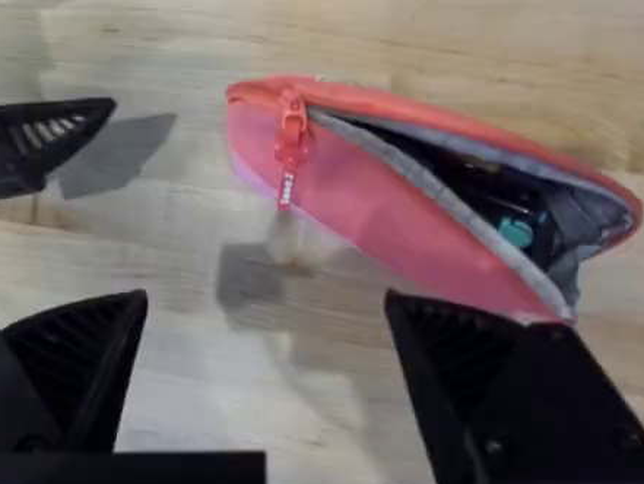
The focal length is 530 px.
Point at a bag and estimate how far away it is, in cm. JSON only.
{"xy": [444, 196], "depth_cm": 27.4}
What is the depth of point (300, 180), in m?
0.29
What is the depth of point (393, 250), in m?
0.29
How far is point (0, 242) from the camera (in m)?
0.41
